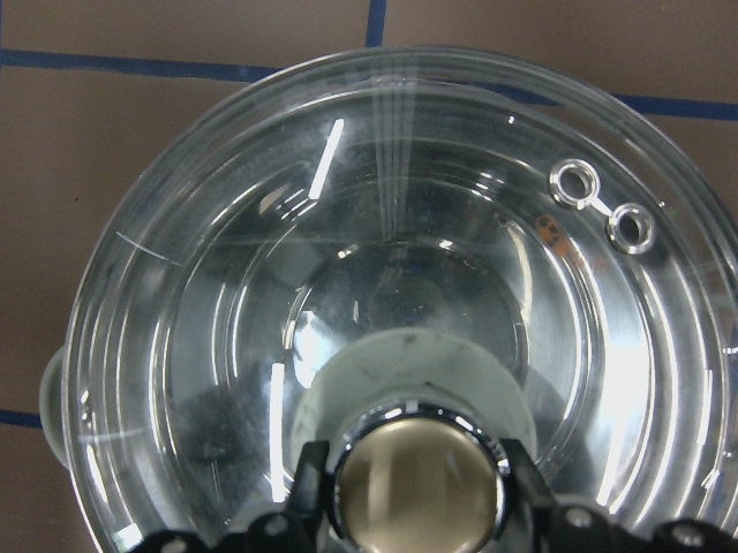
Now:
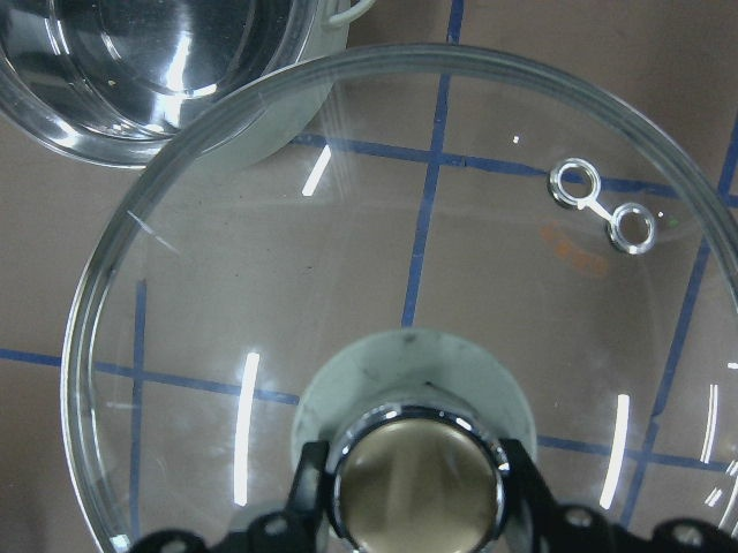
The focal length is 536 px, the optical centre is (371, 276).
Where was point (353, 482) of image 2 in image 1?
moved
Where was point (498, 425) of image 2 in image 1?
moved
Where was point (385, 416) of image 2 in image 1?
moved
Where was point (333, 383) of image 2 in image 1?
moved
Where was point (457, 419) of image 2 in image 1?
moved
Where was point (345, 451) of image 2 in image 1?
moved
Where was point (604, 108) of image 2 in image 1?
moved
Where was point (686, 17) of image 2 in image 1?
out of view
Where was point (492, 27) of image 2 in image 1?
out of view
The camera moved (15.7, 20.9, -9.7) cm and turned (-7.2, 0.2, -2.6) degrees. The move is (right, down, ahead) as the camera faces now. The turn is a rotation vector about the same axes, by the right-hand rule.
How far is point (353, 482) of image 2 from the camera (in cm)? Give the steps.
In image 1: it moved, so can't triangulate
Estimated depth ≈ 12.7 cm
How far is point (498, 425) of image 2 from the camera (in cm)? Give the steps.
In image 1: it moved, so can't triangulate
Estimated depth ≈ 14.8 cm
